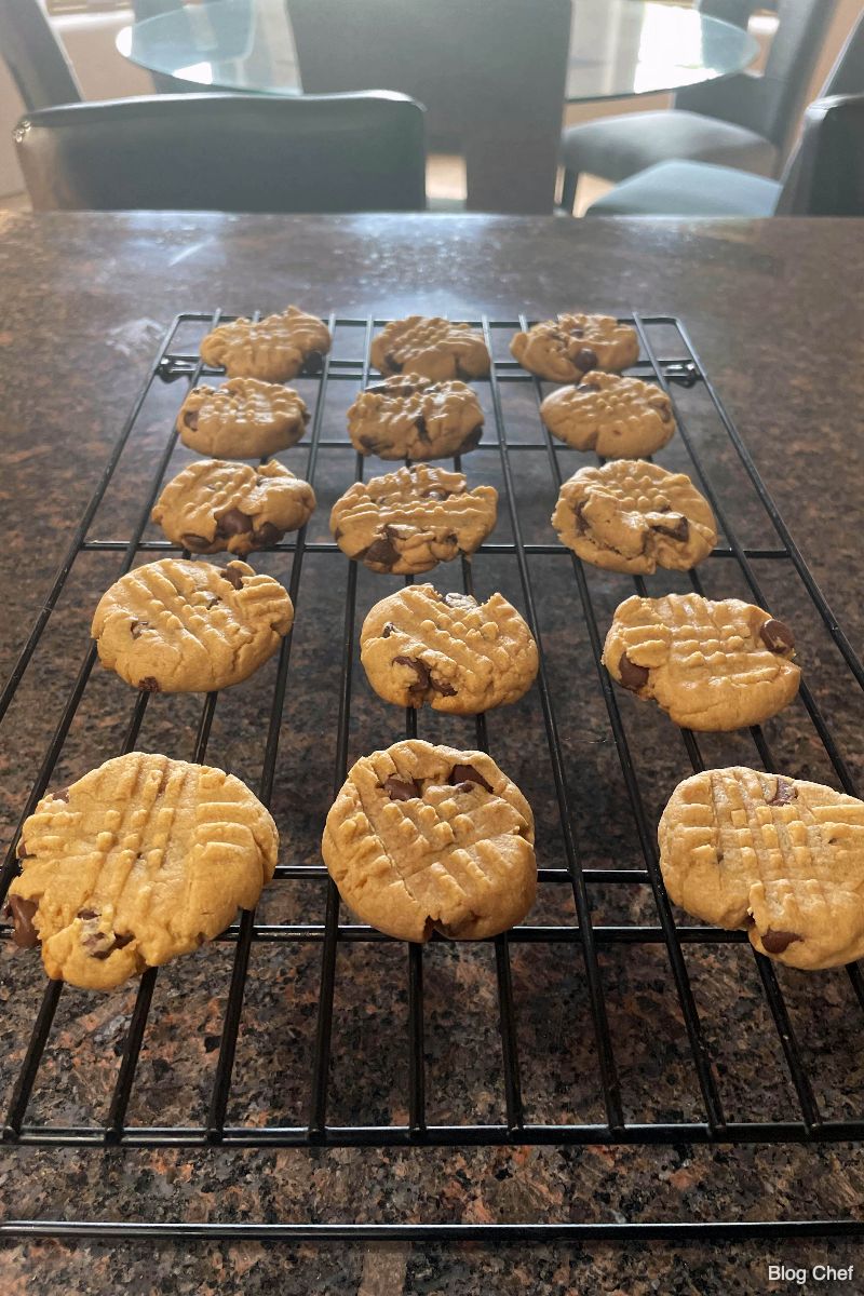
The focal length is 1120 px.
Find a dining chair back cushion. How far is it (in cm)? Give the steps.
Location: (226, 154)
Endpoints: (19, 154), (423, 154)
Size in pixels = 423 − 19 = 404 px
Real size ≈ 44.0 cm
Depth = focal length × real size ÷ size in pixels = 1120 × 44.0 ÷ 404 = 122.0 cm
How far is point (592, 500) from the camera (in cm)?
77.1
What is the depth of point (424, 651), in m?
0.678
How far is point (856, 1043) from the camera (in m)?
0.571
